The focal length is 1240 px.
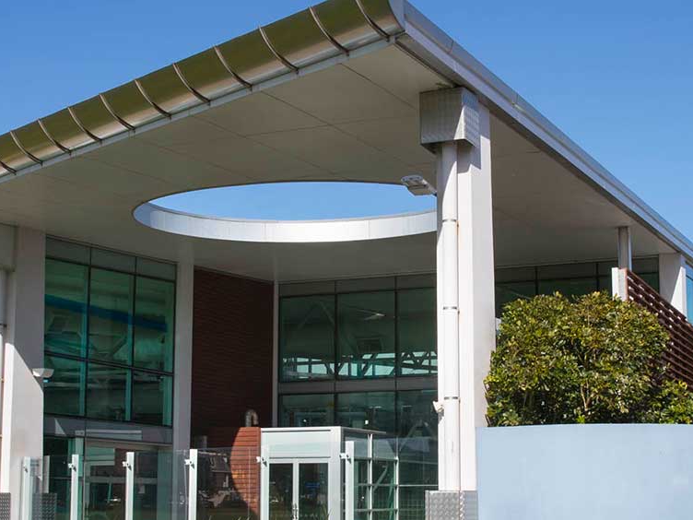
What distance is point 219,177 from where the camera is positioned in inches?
755

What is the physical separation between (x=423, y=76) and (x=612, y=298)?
138 inches

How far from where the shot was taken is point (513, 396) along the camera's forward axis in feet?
46.6

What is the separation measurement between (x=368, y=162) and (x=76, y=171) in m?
4.46

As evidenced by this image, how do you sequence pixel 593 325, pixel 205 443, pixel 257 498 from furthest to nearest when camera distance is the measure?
pixel 205 443
pixel 257 498
pixel 593 325

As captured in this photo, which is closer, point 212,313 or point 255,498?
point 255,498

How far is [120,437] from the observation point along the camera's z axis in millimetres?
24347

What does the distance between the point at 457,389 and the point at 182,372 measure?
12489 millimetres

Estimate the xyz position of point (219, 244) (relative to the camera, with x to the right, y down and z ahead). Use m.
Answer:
(-2.43, -0.29, 24.17)

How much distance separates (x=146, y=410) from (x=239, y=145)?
9.32m

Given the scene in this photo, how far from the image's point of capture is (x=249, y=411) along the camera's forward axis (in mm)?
27073

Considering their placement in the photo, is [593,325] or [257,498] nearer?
[593,325]

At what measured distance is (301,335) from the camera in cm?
2827

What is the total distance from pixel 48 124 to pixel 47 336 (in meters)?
6.40

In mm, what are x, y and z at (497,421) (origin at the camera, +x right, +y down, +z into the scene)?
(1743, 1868, 14232)

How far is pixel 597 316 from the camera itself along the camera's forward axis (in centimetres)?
1437

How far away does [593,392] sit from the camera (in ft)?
45.7

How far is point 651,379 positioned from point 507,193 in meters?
5.51

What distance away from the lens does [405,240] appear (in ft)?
77.3

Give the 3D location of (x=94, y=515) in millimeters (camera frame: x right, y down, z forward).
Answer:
(-4003, 4069, 19769)

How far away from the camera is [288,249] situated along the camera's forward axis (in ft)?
80.3

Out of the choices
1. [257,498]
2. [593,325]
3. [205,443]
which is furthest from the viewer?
[205,443]

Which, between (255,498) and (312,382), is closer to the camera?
(255,498)
